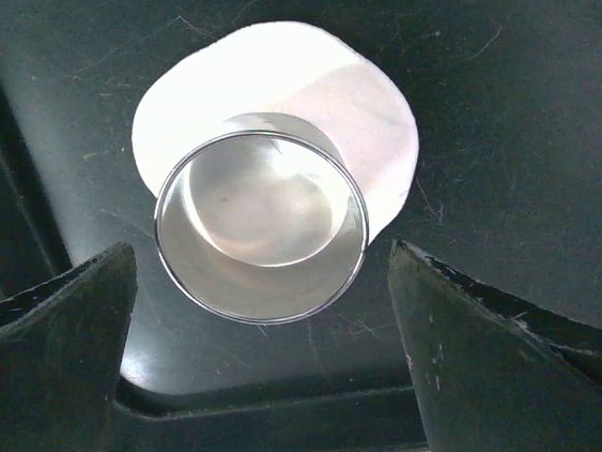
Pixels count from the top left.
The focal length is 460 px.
Which horizontal direction should the black tray at x=545, y=151 be moved so that it is in the centre of the image, not off to one side? -> Left.
Starting at the round steel cup at x=260, y=226 in the picture, would you move down or up to reach the dough at x=368, y=115? -> Up.
gripper close to the dough at x=368, y=115: should it move right or left to back off? -> Left.
